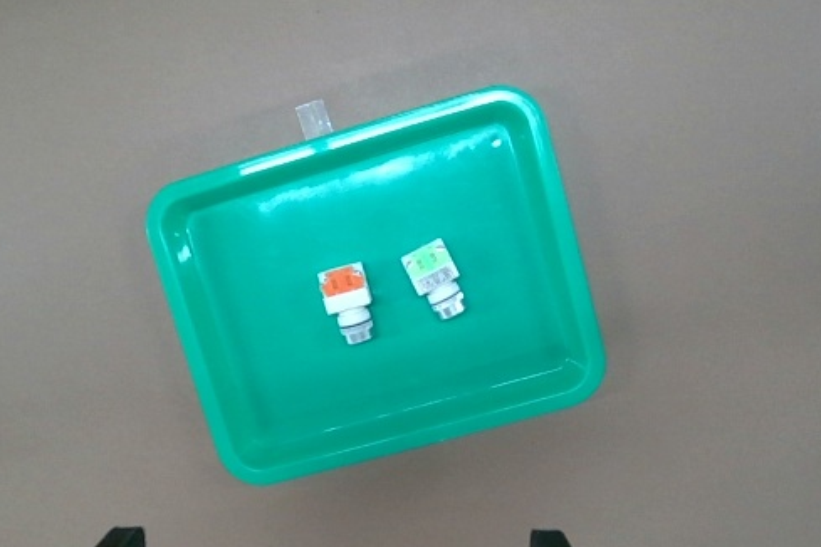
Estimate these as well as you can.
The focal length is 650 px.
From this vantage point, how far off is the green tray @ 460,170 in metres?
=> roughly 0.537m
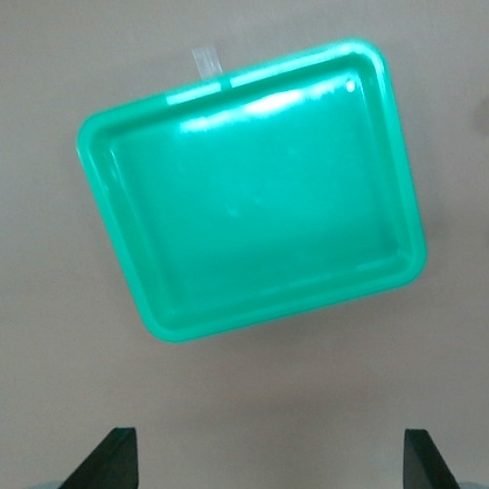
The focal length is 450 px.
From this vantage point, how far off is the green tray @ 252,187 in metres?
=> roughly 0.505m
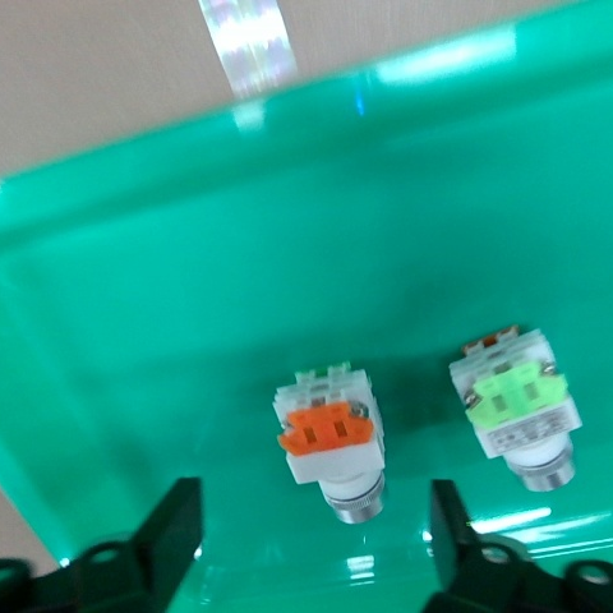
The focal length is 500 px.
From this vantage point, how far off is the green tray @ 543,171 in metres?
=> roughly 0.170m
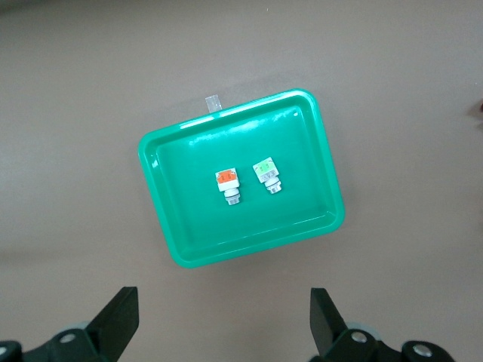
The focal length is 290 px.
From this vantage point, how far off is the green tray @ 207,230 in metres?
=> roughly 0.568m
